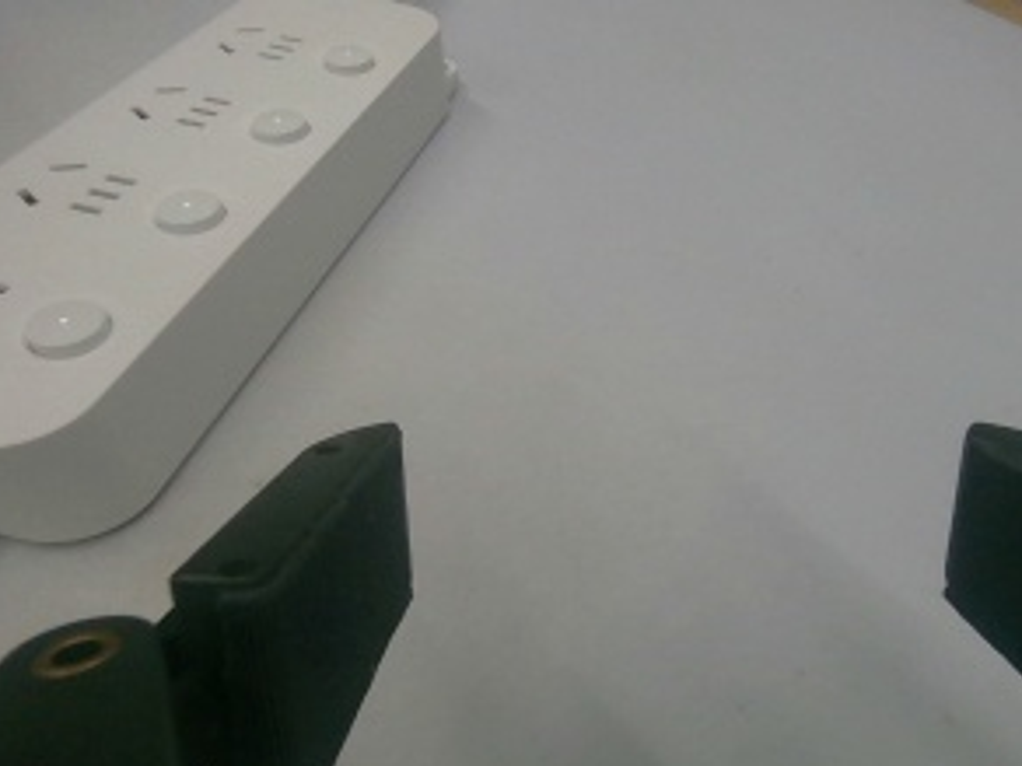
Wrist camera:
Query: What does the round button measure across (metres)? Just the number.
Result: 0.015
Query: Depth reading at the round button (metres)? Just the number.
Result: 0.149
